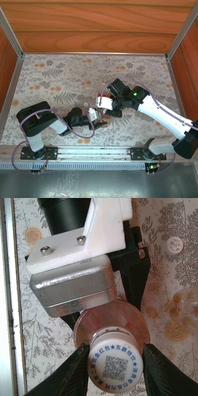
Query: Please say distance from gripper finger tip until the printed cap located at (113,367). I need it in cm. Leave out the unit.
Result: 1.1
